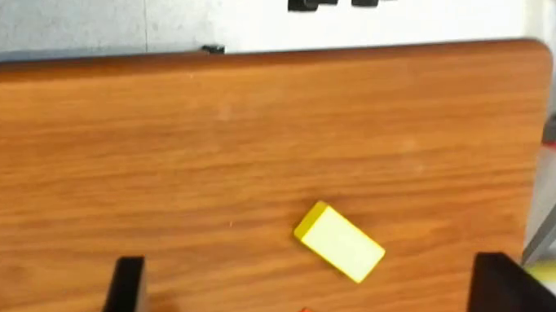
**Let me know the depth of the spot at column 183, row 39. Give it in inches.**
around 44.1 in

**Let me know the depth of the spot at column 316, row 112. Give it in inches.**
around 15.9 in

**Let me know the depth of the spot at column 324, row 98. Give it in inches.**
around 15.9 in

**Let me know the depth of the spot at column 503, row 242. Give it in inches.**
around 19.1 in

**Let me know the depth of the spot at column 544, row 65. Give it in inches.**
around 18.0 in

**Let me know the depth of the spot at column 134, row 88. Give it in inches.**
around 14.1 in

